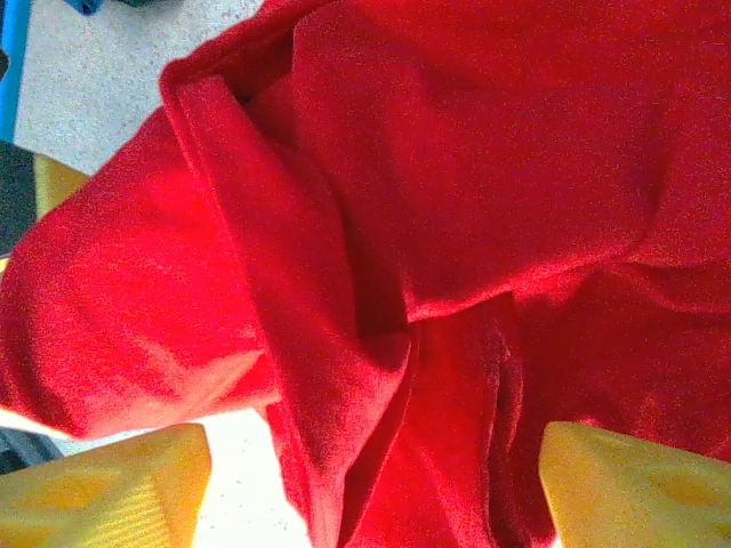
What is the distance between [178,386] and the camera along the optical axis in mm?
124

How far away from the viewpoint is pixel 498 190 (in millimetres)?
113

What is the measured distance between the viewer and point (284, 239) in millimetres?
93

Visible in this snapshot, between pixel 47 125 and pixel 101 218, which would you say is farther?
pixel 47 125

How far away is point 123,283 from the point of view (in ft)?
0.398

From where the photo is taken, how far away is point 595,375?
12.5cm

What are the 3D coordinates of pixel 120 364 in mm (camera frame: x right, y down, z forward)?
(-68, 24, 122)

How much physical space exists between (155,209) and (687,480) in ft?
0.429

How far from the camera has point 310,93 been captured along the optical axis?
11.7cm

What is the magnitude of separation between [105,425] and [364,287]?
86 millimetres

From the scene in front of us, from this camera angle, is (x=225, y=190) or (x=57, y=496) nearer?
(x=57, y=496)

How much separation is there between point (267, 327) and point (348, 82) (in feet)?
0.232

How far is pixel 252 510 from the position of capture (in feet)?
0.855

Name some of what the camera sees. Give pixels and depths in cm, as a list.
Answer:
- red t-shirt (457, 171): 11.4 cm

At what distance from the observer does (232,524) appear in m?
0.271

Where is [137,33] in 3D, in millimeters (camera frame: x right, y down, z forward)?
(-175, -187, 338)

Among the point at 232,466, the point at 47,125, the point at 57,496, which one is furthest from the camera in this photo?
the point at 47,125

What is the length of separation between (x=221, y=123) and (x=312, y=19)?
4.9 cm
